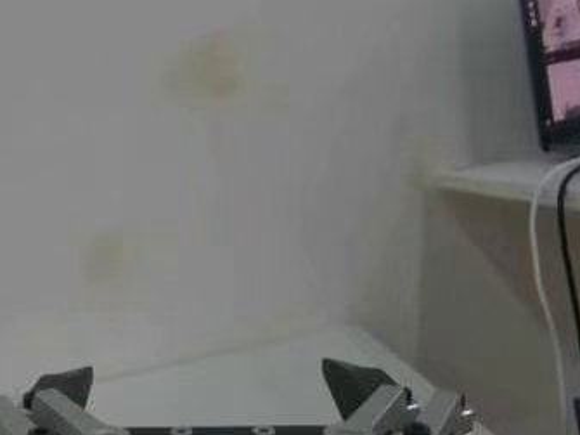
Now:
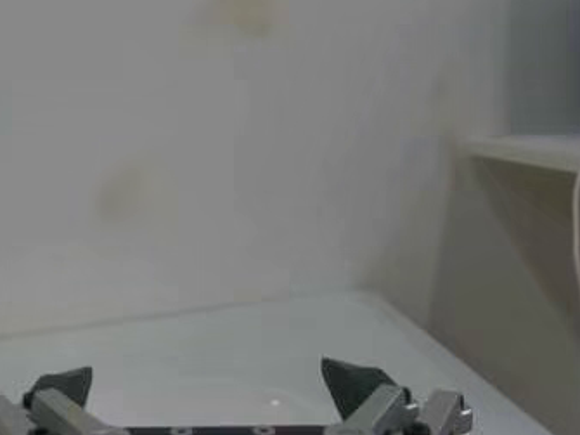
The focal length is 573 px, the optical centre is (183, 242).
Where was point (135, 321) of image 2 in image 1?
[131, 376]
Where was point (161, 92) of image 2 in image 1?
[136, 156]
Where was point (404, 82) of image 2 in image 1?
[366, 124]
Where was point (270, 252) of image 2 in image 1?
[255, 297]
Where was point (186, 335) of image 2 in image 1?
[179, 387]
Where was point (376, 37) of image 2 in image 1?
[335, 85]
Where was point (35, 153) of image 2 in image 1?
[20, 224]
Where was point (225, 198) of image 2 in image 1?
[207, 250]
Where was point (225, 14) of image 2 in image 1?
[190, 78]
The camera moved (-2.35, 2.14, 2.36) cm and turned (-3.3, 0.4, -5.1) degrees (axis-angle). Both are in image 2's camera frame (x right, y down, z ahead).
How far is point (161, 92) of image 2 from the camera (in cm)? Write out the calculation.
In image 1: (136, 156)
Lens distortion: small
With the camera's turn undone = (136, 156) rotated by (3.3, -0.4, 5.1) degrees = (141, 118)
Parallax in y = 118 - 92 = 26 px
Pixels from centre = 118 - 242 = -124 px
Depth = (focal length × move down - pixels from centre × move ahead) / parallax = (573 × 2.14 - (-124) × 2.36) / 26 = (1226.22 - (-292.64)) / 26 = 1518.86 / 26 = 58.4 cm
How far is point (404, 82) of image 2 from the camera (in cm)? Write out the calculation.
In image 1: (366, 124)
Lens distortion: small
With the camera's turn undone = (366, 124) rotated by (3.3, -0.4, 5.1) degrees = (375, 106)
Parallax in x = 375 - 404 = -29 px
Pixels from centre = 375 - 183 = 192 px
Depth = (focal length × move right - pixels from centre × move ahead) / parallax = (573 × (-2.35) - 192 × 2.36) / (-29) = (-1346.55 - 453.12) / (-29) = -1799.67 / (-29) = 62.1 cm
